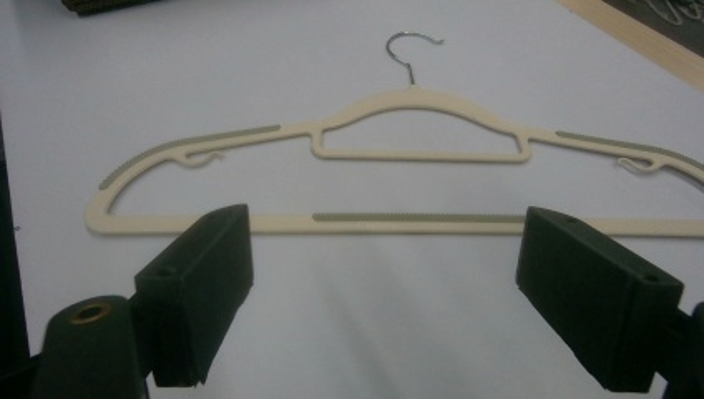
The camera depth at point 606,35 is 34.6 cm.
The distance from the camera to point 399,123 is 26.8 cm.
The estimated depth of point 699,172 from the camera is 24.7 cm.
Comparing point 620,162 and point 415,253, the more distant object is point 620,162.
From the viewpoint of this photo, point 386,165 is 24.6 cm away.
Point 112,263 has a depth from the camera of 19.9 cm.
